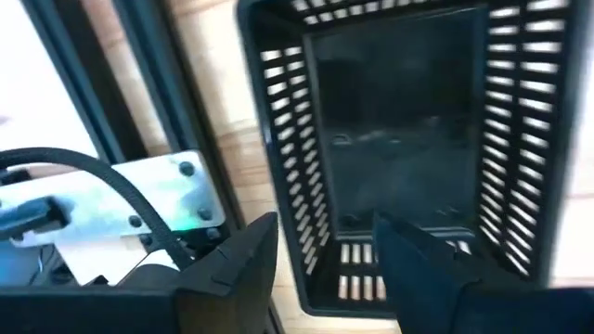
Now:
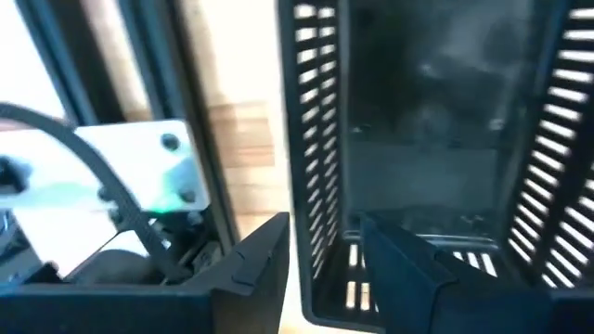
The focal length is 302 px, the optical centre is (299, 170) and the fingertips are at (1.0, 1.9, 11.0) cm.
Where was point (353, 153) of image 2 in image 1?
[334, 162]
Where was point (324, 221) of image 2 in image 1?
[312, 223]
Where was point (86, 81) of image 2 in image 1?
[114, 126]
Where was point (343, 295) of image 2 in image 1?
[336, 288]
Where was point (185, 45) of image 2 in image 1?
[193, 88]
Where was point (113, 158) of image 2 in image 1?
[142, 187]
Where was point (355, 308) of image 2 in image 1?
[348, 299]
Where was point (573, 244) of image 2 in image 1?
[522, 223]
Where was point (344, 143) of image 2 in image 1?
[325, 155]
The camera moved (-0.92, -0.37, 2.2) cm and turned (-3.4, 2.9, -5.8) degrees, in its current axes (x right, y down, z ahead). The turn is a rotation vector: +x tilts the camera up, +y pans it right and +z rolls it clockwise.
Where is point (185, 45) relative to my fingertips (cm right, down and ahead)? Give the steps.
Same point in image 1: (193, 88)
Lens distortion: small
Without the rotation = (193, 88) rotated by (3.4, -2.9, 5.8) degrees = (183, 55)
Disparity in y = 55 − 45 = 10 px
Pixels from centre = 55 − 170 = -115 px
Depth = (focal length × move down − pixels from centre × move ahead) / disparity = (302 × (-0.37) − (-115) × 2.2) / 10 = (-111.74 − (-253)) / 10 = 141.26 / 10 = 14.1 cm
Right of the camera = (x − centre x) × depth / focal length = (185 − 299) × 14.1 / 302 = -5.3 cm
Down from the camera = (y − centre y) × depth / focal length = (45 − 170) × 14.1 / 302 = -5.8 cm
From the fingertips = (right, down, depth) − fingertips = (-5.3, -5.8, 14.1) − (1.0, 1.9, 11.0) = (-6.3, -7.7, 3.1) cm
Between the fingers? no
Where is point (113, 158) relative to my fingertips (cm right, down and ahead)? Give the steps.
Same point in image 1: (142, 187)
Lens distortion: small
Without the rotation = (142, 187) rotated by (3.4, -2.9, 5.8) degrees = (122, 152)
Disparity in x = 122 − 113 = 9 px, too small to triangulate
Estimated depth ≈ 14.8 cm
Right of the camera = (x − centre x) × depth / focal length = (113 − 299) × 14.8 / 302 = -9.1 cm
Down from the camera = (y − centre y) × depth / focal length = (158 − 170) × 14.8 / 302 = -0.6 cm
From the fingertips = (right, down, depth) − fingertips = (-9.1, -0.6, 14.8) − (1.0, 1.9, 11.0) = (-10.1, -2.5, 3.8) cm
Between the fingers? no
